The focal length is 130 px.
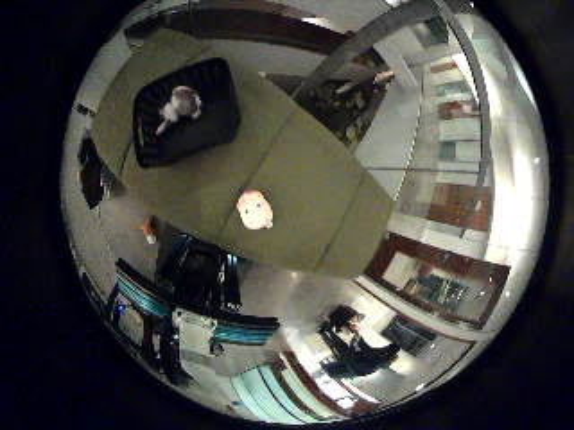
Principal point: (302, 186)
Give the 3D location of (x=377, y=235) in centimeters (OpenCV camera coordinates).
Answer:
(60.2, 42.7, 97.8)

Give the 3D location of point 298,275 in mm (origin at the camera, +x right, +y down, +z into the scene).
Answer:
(-58, 937, 1213)

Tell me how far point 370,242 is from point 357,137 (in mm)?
4666

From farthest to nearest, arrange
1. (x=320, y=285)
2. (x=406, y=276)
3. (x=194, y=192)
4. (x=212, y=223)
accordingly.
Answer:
(x=406, y=276) > (x=320, y=285) > (x=212, y=223) > (x=194, y=192)

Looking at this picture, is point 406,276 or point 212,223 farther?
point 406,276

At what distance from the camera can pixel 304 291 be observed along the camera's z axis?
1.250m

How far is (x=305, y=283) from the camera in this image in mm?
1258

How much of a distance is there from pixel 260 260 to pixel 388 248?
1.938m

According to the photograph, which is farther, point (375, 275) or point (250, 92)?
point (375, 275)

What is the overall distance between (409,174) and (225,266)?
2.796 metres

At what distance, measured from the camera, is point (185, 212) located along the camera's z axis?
0.406 m

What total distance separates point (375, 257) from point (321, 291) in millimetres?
968

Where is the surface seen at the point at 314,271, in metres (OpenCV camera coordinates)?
(0.063, 0.529, 0.720)

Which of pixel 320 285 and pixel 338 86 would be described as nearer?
pixel 320 285

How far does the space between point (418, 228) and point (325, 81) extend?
19.652 ft

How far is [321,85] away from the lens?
472.5cm

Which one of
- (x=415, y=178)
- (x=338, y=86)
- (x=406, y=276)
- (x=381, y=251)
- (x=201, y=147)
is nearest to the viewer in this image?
(x=201, y=147)

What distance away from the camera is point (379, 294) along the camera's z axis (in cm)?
124.5

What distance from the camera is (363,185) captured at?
82.6 centimetres

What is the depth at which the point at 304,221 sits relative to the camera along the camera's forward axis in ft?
2.125

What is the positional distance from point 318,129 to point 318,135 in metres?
0.028

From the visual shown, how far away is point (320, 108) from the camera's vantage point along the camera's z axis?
16.011 ft

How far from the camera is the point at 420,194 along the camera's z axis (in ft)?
5.647
